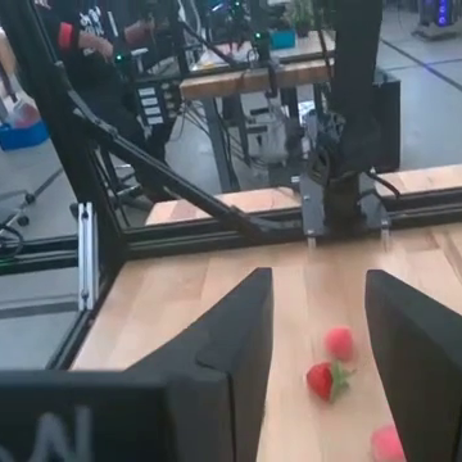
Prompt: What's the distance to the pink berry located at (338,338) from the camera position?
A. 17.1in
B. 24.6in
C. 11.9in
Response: A. 17.1in

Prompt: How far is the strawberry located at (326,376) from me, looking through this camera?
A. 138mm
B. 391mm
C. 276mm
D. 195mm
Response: B. 391mm

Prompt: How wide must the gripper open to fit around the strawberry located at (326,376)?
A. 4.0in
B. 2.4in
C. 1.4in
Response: C. 1.4in

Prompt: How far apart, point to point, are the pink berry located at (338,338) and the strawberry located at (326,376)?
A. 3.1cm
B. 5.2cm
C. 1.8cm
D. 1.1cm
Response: B. 5.2cm

